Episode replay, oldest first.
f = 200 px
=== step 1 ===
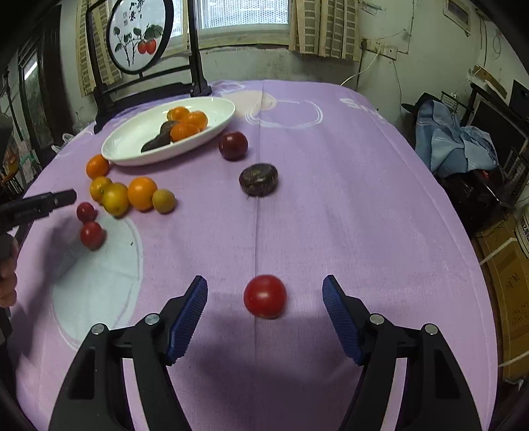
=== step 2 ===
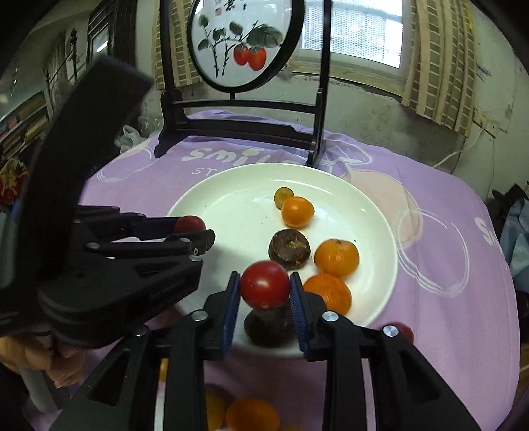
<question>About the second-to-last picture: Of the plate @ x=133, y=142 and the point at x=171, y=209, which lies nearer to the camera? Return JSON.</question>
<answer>{"answer": "point at x=171, y=209"}</answer>
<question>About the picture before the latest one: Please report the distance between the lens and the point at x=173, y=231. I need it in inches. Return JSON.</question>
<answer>{"answer_in": 7.4}</answer>
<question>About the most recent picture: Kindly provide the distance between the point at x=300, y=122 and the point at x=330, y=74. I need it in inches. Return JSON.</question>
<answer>{"answer_in": 11.8}</answer>
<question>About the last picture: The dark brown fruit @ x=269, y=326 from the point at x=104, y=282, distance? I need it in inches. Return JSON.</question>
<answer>{"answer_in": 4.3}</answer>
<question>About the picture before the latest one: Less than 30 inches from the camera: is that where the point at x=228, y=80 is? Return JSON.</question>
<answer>{"answer": true}</answer>
